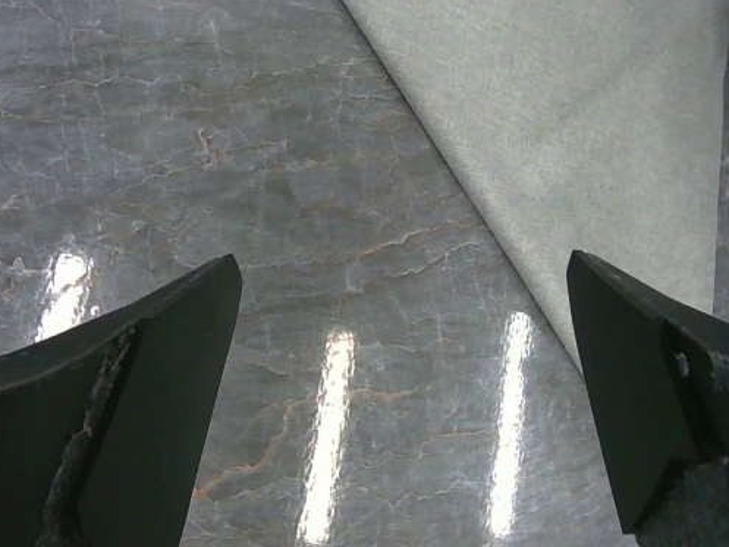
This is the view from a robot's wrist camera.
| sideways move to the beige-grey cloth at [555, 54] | right: 4.5 inches |
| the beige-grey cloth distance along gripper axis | 11.0 inches |
